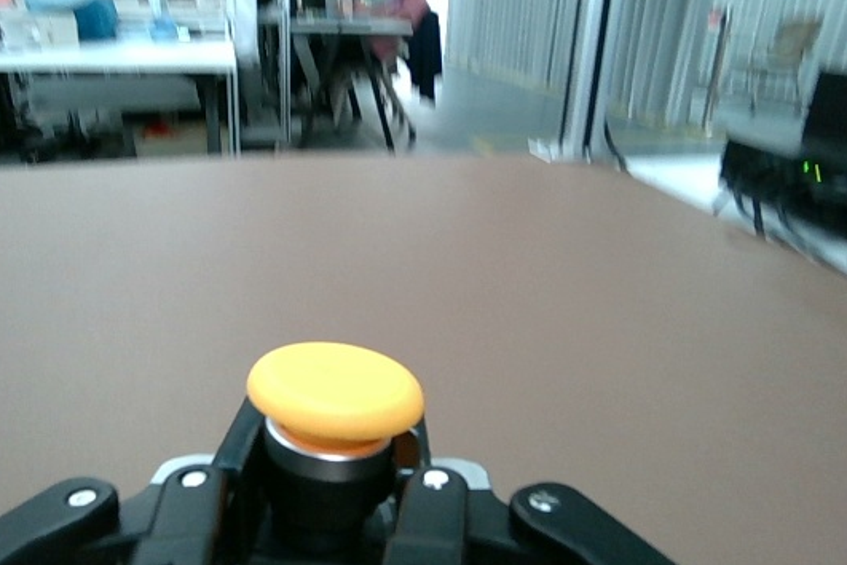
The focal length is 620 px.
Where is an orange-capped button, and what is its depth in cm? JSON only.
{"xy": [342, 398], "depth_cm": 12.6}
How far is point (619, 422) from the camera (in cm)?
26.2
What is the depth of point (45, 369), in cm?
28.2
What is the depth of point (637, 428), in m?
0.259
